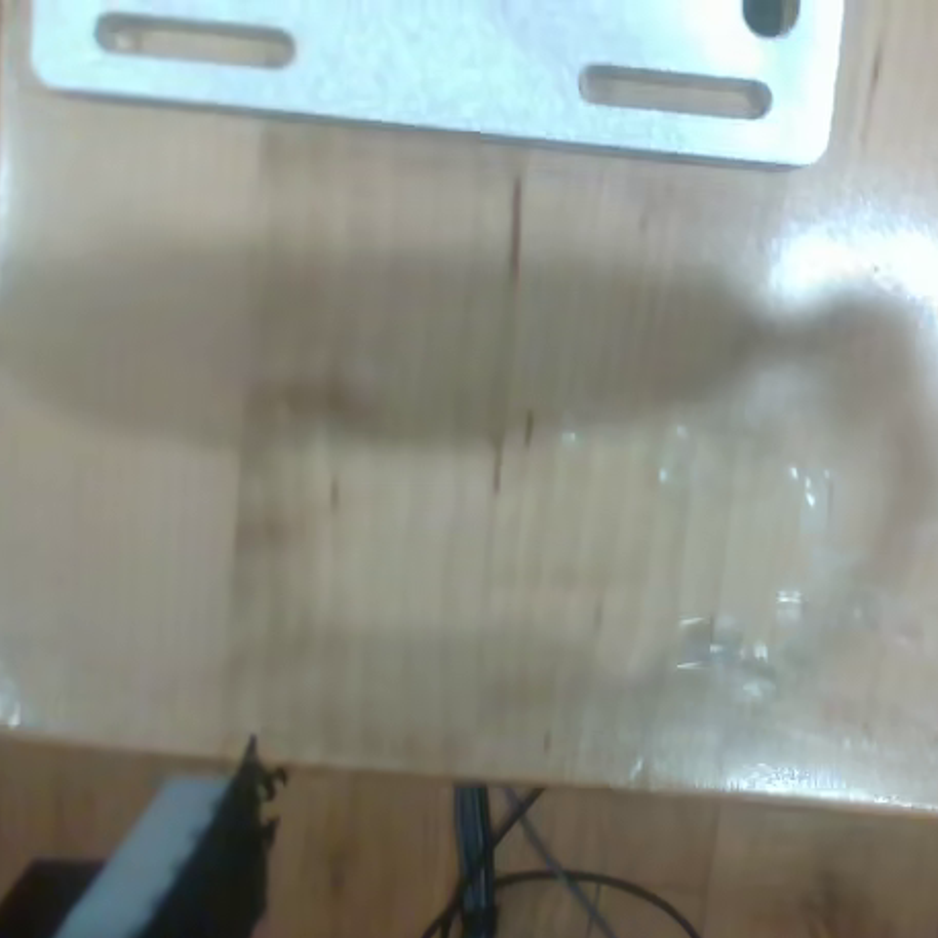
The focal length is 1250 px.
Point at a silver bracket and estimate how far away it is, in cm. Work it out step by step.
Pixel: (446, 85)
Opposite edges: (40, 84), (836, 84)
Span in the image = 836 - 40 = 796 px
Actual span: about 13.0 cm
Depth = focal length * actual span / span in the image = 1250 * 13.0 / 796 = 20.4 cm
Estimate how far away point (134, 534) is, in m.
0.220
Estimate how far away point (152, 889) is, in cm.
10.2
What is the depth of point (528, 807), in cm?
79.1
